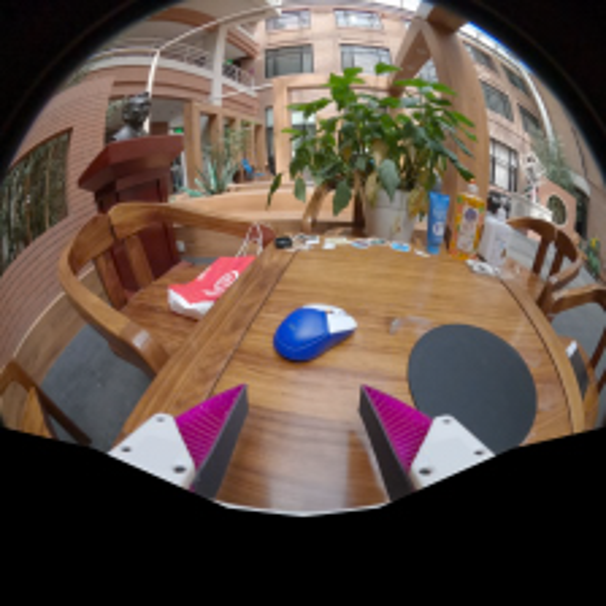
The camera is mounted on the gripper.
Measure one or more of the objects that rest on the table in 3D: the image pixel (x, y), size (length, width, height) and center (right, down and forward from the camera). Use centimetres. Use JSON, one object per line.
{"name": "blue computer mouse", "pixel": [309, 331], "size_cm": [9.5, 5.0, 4.0], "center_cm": [1.4, 3.6, 27.6]}

